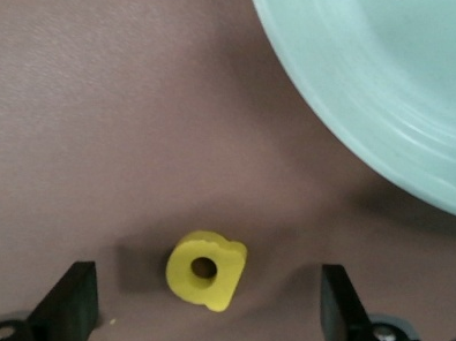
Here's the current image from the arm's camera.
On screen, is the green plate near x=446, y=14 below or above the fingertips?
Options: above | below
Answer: above
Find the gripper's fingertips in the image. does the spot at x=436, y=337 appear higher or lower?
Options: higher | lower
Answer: lower
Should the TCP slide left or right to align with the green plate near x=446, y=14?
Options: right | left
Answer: right
